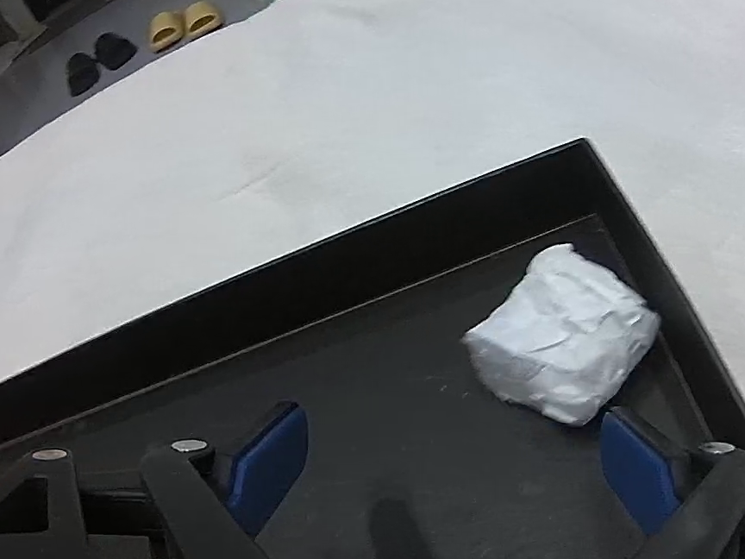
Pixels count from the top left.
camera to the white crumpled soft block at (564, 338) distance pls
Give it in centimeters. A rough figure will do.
~17 centimeters

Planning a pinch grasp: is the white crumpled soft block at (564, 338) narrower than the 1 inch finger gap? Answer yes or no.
no

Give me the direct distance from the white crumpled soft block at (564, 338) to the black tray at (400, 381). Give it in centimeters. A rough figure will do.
~6 centimeters

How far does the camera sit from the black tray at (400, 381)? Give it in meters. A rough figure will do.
~0.20 meters

